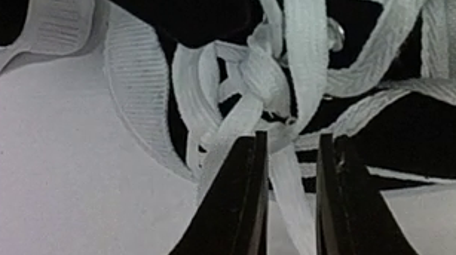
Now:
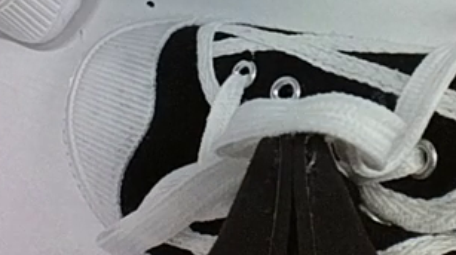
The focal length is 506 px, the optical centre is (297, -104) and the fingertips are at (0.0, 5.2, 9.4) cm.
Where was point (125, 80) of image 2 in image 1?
[138, 51]
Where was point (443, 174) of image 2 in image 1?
[350, 42]
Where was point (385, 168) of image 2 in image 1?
[304, 51]
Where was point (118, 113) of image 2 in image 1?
[143, 79]
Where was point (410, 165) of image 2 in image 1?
[326, 42]
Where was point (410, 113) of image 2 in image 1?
[306, 1]
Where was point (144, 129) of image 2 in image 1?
[167, 83]
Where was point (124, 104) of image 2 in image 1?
[145, 70]
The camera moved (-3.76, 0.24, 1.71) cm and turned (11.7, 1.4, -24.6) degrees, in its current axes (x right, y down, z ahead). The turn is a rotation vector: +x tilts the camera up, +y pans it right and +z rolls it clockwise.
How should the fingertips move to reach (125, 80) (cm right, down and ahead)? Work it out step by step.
In image 1: (138, 51)
Lens distortion: significant, but it mostly cancels in the depth
Without the rotation = (138, 51) rotated by (-11.7, -1.4, 24.6) degrees = (35, 79)
Disparity in x = 35 - 125 = -90 px
Pixels from centre = 35 - 297 = -262 px
Depth = (focal length * move right - pixels from centre * move ahead) / disparity = (506 * (-3.76) - (-262) * 1.71) / (-90) = (-1902.56 - (-448.02)) / (-90) = -1454.54 / (-90) = 16.2 cm
Right of the camera ≈ -6.0 cm
Down from the camera ≈ 6.4 cm
From the fingertips = (right, down, depth) - fingertips = (-6.0, 6.4, 16.2) - (0.0, 5.2, 9.4) = (-6.0, 1.2, 6.8) cm
Would the fingertips close on that exact spot? no
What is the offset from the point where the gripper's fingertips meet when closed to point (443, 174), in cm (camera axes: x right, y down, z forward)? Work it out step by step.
In image 1: (350, 42)
Lens distortion: too large to triangulate
Depth ≈ 8.4 cm
Right of the camera ≈ 2.8 cm
Down from the camera ≈ 5.3 cm
From the fingertips = (right, down, depth) - fingertips = (2.8, 5.3, 8.4) - (0.0, 5.2, 9.4) = (2.8, 0.1, -1.0) cm
Would the fingertips close on that exact spot? maybe
